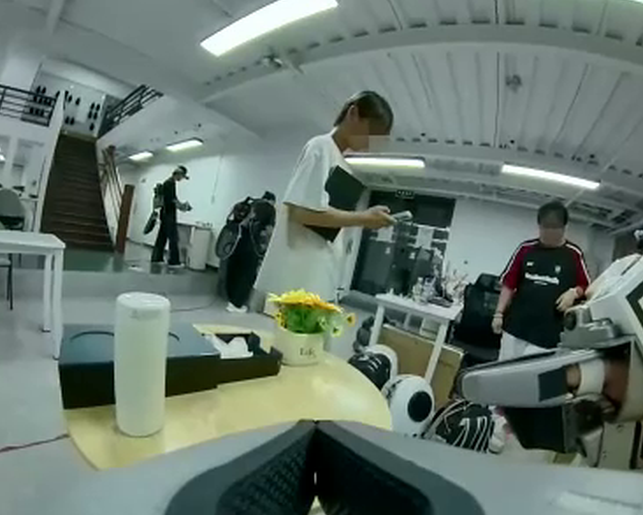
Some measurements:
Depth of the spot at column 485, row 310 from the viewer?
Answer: roughly 2368 mm
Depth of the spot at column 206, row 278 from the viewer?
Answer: roughly 3537 mm
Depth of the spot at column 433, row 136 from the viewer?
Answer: roughly 3378 mm
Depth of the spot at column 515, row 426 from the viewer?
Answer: roughly 155 mm
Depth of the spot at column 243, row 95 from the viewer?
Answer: roughly 3162 mm
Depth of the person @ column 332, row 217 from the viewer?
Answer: roughly 926 mm
